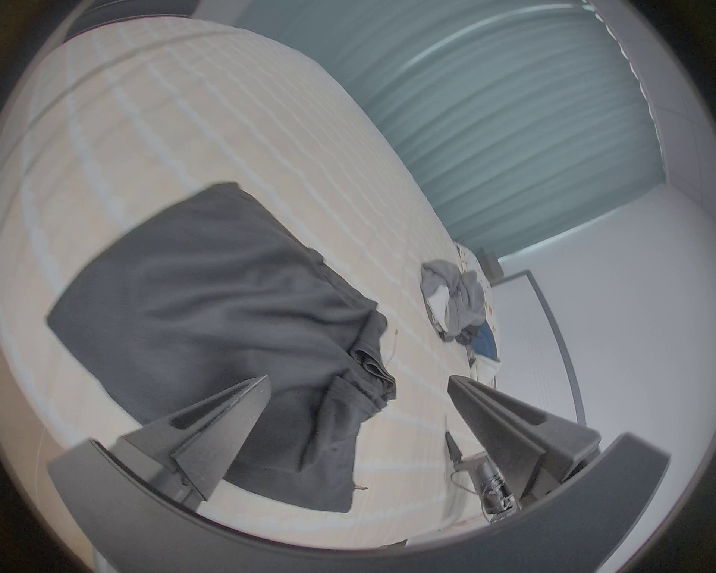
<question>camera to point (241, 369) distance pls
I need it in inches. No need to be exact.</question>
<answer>Point (241, 369) sits about 5 in away.</answer>
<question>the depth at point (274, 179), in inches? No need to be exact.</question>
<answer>Roughly 9 in.</answer>
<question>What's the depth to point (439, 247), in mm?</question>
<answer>Its depth is about 821 mm.</answer>
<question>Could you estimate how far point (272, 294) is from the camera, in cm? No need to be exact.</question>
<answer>That's 17 cm.</answer>
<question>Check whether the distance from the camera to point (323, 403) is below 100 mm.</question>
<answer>no</answer>
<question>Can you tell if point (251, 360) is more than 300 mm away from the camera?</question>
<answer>no</answer>
